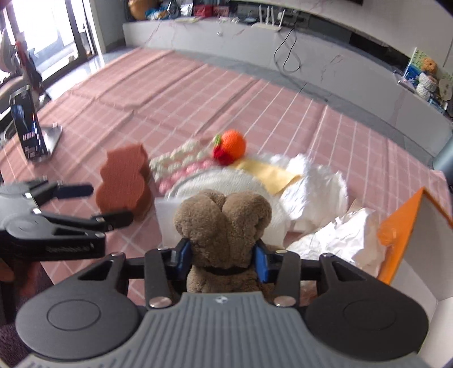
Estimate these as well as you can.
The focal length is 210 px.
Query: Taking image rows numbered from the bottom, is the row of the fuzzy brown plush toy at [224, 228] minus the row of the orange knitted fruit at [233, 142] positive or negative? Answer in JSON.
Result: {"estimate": "negative"}
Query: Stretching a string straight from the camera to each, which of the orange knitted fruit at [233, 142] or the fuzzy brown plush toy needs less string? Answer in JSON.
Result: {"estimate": "the fuzzy brown plush toy"}
